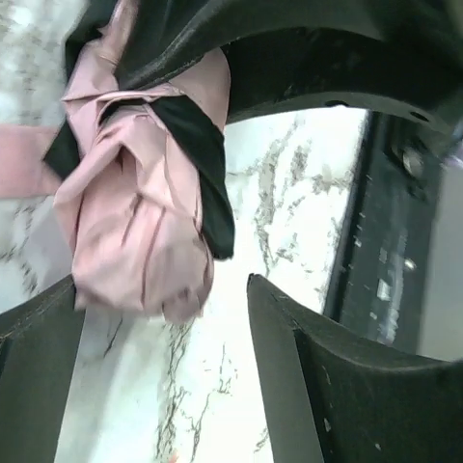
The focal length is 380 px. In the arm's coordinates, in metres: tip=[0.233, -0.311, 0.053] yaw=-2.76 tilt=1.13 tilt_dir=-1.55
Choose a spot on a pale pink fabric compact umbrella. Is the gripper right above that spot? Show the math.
Pale pink fabric compact umbrella: at (127, 207)
Going straight down, the gripper lands at: (166, 283)
Offset right in the picture ≈ -0.024 m
Offset up in the picture ≈ 0.026 m
Picture right, in the arm's axes = (cos(yaw), sin(yaw)) = (cos(-2.76), sin(-2.76)) = (-0.928, -0.372)
Picture up, in the arm's axes = (-sin(yaw), cos(yaw)) = (0.372, -0.928)
Move = offset right × picture right + offset up × picture up = -0.024 × (-0.928, -0.372) + 0.026 × (0.372, -0.928) = (0.032, -0.015) m
Target = tip + move = (0.233, -0.311) + (0.032, -0.015) = (0.265, -0.326) m
Distance to move = √(0.032² + (-0.015)²) = 0.035 m
Lined up (within 0.02 m)? 0.035 ≥ 0.02, so no
